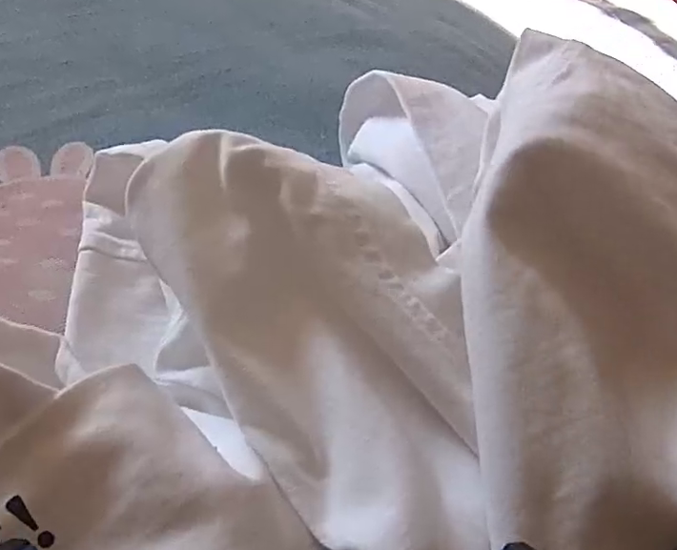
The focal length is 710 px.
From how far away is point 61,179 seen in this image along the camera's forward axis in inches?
11.05

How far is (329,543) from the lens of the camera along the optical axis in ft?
0.512

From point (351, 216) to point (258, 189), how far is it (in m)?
0.027

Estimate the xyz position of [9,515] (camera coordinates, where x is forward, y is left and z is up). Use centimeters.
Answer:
(12.9, 6.8, -4.8)

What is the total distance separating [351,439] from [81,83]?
0.249 m

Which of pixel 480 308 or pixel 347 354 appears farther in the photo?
pixel 347 354

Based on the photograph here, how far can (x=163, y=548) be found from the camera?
0.142 meters

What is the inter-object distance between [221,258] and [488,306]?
0.074 m

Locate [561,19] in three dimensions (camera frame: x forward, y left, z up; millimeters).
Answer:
(591, -201, 233)

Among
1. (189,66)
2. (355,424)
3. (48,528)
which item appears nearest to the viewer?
(48,528)

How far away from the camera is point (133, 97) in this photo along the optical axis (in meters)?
0.334

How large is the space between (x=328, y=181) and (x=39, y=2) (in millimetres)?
280

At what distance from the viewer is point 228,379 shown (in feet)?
0.566

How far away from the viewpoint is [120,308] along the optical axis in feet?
0.714

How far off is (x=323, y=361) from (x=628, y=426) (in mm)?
78

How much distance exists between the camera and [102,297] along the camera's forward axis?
0.733 ft

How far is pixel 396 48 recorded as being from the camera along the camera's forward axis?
17.37 inches

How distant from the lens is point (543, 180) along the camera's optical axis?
0.149 m

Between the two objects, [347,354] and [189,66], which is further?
[189,66]

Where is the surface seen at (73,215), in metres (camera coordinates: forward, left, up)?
(0.267, 0.103, 0.025)

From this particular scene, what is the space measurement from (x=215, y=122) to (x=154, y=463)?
0.725ft

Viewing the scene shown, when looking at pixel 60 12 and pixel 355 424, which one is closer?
pixel 355 424

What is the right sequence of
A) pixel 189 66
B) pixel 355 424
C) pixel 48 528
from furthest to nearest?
pixel 189 66 > pixel 355 424 > pixel 48 528
